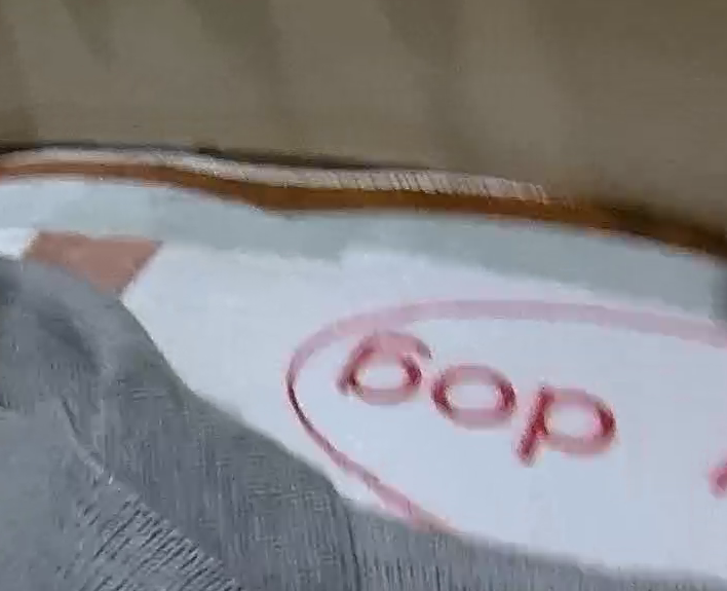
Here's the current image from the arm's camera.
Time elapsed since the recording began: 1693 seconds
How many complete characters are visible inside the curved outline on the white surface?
Three characters
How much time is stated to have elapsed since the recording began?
The stated elapsed time is 1693 seconds.
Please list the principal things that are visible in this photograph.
The photograph shows a grey ribbed fabric, a white surface with red markings, an orange-brown edge strip and a brownish backdrop.
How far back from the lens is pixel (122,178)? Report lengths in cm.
Roughly 33.5 centimetres.
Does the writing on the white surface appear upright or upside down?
Upside down
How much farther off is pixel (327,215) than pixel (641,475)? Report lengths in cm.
Roughly 10.4 centimetres.
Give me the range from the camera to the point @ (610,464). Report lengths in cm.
Roughly 18.8 centimetres.
